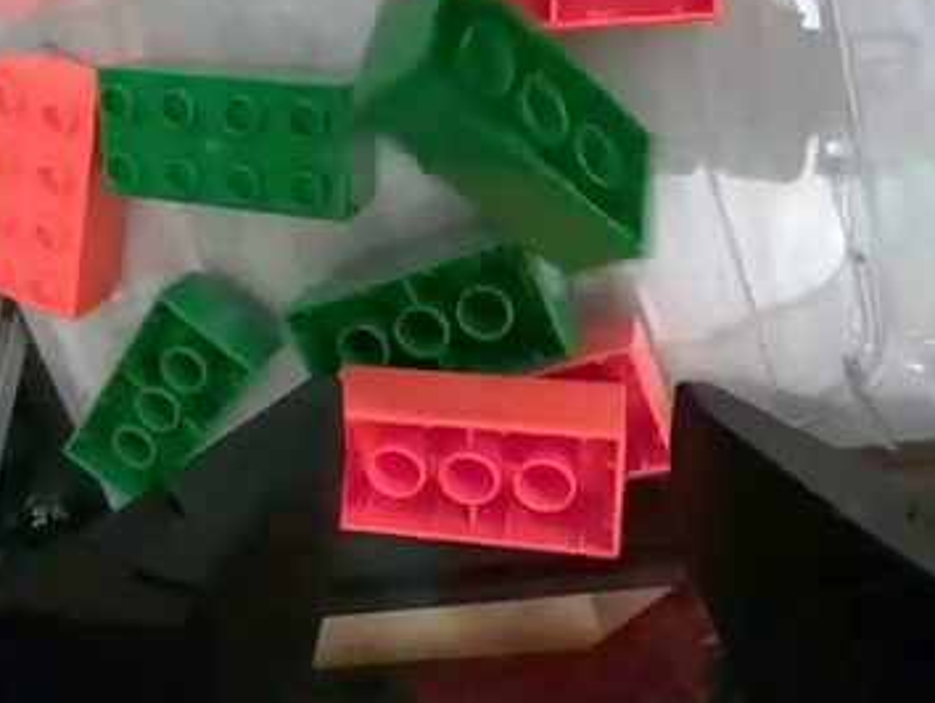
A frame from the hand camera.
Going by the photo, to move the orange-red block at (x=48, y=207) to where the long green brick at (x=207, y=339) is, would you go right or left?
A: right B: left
A
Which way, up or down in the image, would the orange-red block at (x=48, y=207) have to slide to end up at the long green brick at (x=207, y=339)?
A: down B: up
A
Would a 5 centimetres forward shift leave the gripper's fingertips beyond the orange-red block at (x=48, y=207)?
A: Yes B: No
B
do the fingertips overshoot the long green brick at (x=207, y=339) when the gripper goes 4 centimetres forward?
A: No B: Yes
A
